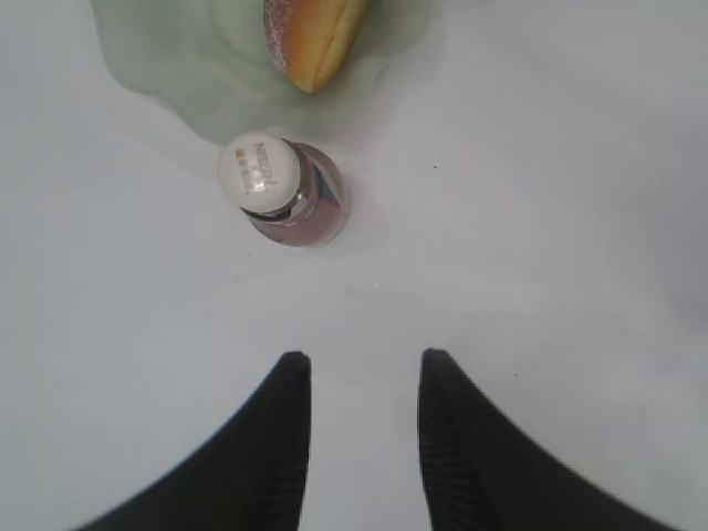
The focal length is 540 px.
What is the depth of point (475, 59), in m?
0.37
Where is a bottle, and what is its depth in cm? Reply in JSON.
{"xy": [285, 185], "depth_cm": 21.5}
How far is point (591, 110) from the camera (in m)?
0.37
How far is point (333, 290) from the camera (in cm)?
37.7
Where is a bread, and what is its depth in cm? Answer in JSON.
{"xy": [311, 33], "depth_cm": 31.9}
